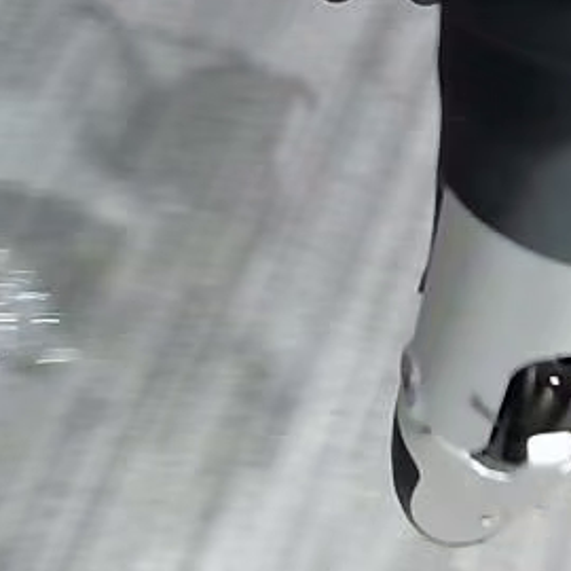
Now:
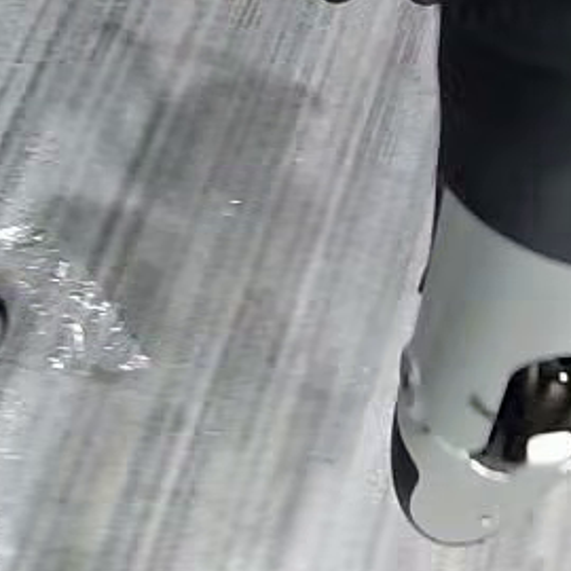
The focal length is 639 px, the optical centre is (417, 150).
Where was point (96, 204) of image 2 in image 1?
[31, 190]
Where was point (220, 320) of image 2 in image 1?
[157, 315]
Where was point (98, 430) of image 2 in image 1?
[21, 420]
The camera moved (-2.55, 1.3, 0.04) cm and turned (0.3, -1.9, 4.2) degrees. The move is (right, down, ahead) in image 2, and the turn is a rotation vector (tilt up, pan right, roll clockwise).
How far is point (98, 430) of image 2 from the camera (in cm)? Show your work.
Match in image 1: (21, 420)
Lens distortion: small
Corrected for the turn = (21, 420) rotated by (-0.3, 1.9, -4.2) degrees = (69, 446)
Disparity in x = 69 - 98 = -29 px
Pixels from centre = 69 - 417 = -348 px
Depth = (focal length · move right - pixels from centre · move ahead) / disparity = (639 · (-2.55) - (-348) · 0.04) / (-29) = (-1629.45 - (-13.92)) / (-29) = -1615.53 / (-29) = 55.7 cm
